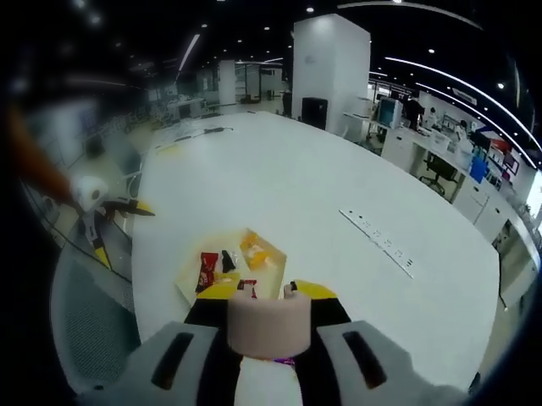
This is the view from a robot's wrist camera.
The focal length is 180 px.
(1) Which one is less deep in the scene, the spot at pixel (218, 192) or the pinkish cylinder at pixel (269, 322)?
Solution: The pinkish cylinder at pixel (269, 322).
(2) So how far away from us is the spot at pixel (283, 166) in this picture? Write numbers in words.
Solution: Seventy-one centimetres.
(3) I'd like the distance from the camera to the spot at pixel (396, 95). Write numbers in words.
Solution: Three hundred nineteen centimetres.
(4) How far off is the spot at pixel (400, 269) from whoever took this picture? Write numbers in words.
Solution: Thirty-two centimetres.
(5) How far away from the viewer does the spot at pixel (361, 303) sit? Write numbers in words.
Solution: Twenty-eight centimetres.
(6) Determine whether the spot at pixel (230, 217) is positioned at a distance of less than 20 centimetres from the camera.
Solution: No.
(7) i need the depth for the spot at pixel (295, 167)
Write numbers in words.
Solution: Seventy centimetres.
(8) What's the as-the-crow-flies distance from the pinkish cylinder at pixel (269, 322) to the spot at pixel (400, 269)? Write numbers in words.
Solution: Forty-three centimetres.
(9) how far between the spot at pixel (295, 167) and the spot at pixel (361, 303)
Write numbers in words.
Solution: Fifty-five centimetres.
